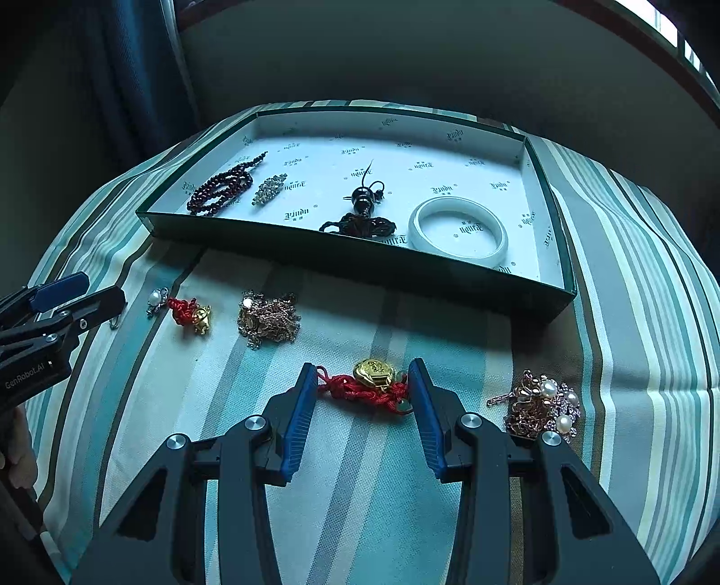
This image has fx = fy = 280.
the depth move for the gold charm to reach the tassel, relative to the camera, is farther
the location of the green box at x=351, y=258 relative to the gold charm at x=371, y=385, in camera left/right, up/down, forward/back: 1.0 cm to the left, 5.9 cm up and 2.7 cm forward
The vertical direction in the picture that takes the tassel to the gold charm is down.
